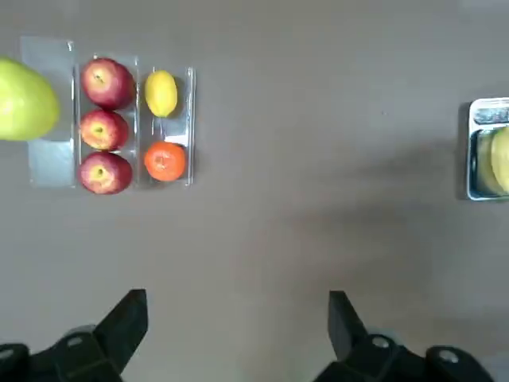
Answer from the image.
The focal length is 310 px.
> Relative to my fingertips, how far to the side is the larger yellow-green fruit near <29, 101>?
From here, 31.0 cm to the left.
> Determine the axial distance between the fingertips and the larger yellow-green fruit near <29, 101>.
28.1 cm from the fingertips.
